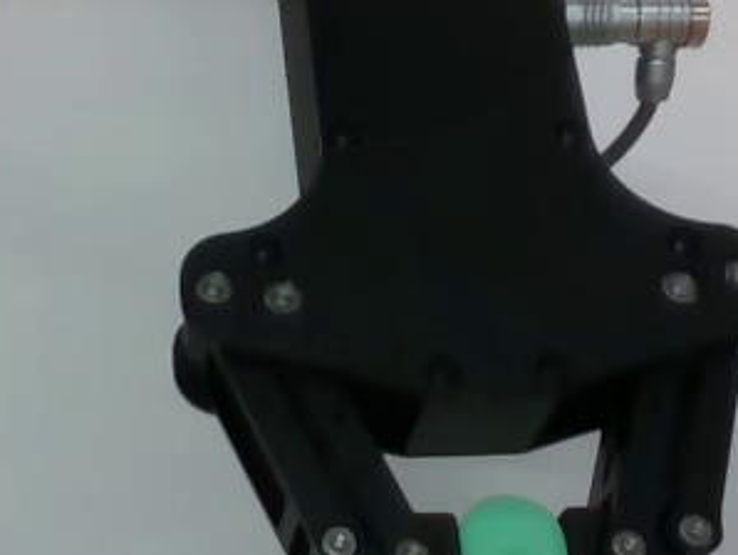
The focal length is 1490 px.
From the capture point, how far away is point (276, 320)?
0.670ft

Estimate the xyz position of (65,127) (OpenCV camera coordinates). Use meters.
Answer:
(-0.086, -0.043, 0.423)

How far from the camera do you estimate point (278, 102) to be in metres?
0.44

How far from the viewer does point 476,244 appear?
0.705ft

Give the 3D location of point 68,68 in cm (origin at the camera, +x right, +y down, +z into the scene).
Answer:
(-8.9, -6.2, 44.1)

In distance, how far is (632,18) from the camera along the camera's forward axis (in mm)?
266

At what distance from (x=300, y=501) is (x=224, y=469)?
0.15 metres

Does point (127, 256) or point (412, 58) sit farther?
point (127, 256)

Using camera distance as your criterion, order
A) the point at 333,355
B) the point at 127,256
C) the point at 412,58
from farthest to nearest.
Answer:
1. the point at 127,256
2. the point at 412,58
3. the point at 333,355

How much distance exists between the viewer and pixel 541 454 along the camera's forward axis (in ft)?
1.16

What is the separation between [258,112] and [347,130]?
0.703 feet

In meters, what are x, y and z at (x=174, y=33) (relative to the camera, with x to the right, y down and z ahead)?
(-0.059, -0.074, 0.457)

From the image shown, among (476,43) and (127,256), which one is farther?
(127,256)

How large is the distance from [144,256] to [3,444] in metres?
0.07

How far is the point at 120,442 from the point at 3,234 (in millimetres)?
77

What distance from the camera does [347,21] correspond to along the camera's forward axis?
23.5 centimetres

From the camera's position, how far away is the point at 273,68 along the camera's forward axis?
17.67 inches

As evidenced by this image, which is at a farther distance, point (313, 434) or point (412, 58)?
point (412, 58)

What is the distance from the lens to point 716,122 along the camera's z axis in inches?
17.54

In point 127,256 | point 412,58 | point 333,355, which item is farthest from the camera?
point 127,256

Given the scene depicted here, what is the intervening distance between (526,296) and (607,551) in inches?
1.44

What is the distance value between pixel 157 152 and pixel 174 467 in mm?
110

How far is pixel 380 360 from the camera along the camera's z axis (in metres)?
0.20
